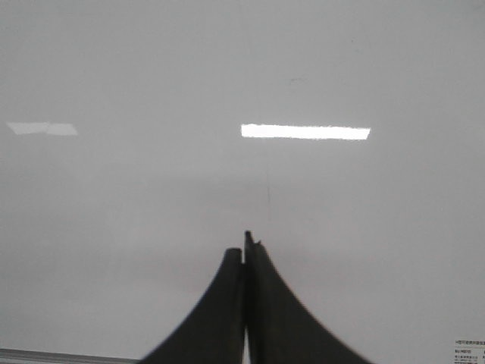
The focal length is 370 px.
From the current fingertip position, the small printed label is reached by moving 0.185m to the right, 0.175m down and 0.142m forward.
